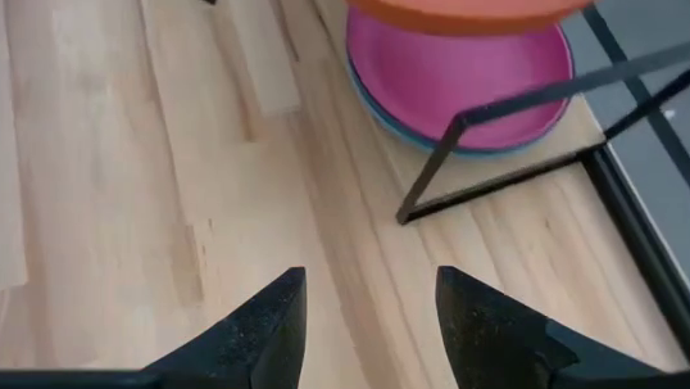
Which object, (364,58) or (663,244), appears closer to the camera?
(364,58)

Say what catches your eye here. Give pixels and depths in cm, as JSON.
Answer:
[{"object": "pink plate", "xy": [462, 80], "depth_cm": 35.9}]

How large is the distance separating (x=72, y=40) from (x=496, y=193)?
0.464 meters

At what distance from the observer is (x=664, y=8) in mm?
1675

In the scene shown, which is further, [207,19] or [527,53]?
[207,19]

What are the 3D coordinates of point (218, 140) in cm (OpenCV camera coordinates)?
(-12.3, -5.2, 40.7)

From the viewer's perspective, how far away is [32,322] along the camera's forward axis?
1.097 ft

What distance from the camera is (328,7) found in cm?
47.5

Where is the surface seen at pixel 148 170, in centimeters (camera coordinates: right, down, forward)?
(-18.6, -2.3, 39.0)

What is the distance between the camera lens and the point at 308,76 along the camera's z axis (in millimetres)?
441

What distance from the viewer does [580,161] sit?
432 mm

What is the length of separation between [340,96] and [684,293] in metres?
0.377

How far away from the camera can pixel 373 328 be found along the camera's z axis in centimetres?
35.7

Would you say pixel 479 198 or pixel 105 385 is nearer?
pixel 105 385

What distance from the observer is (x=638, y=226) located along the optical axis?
0.395m

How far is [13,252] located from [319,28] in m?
0.366

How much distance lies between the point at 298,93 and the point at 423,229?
0.618 feet

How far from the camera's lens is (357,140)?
419 mm
